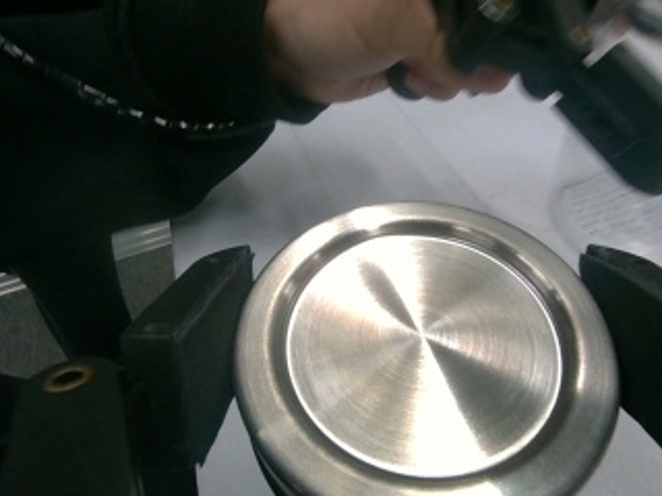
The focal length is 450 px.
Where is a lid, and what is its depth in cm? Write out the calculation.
Position in the image: (427, 373)
Edges: (236, 349), (611, 349)
Size in pixels = 611 − 236 = 375 px
Actual size ≈ 6.2 cm
Distance = focal length × actual size / size in pixels = 450 × 6.2 / 375 = 7.4 cm
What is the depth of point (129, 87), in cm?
21.4
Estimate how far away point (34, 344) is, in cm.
109.6
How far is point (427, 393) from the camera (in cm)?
7.0
